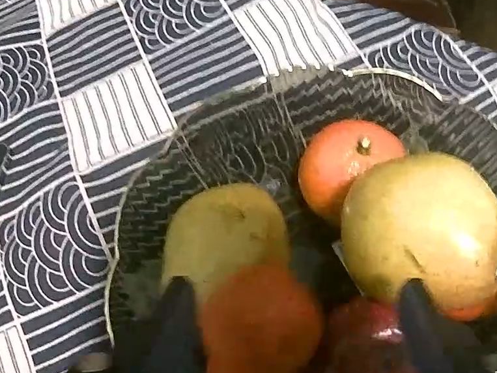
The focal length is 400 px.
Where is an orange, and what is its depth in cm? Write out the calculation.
Position in the image: (349, 147)
Opposite edges: (305, 201), (378, 125)
Span in the image = sqrt((378 - 305)^2 + (201 - 125)^2) = 105 px
True span: about 5.8 cm
Distance = focal length * true span / span in the image = 400 * 5.8 / 105 = 22.1 cm
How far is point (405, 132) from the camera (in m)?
0.27
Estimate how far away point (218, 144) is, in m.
0.25
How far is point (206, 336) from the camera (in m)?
0.16
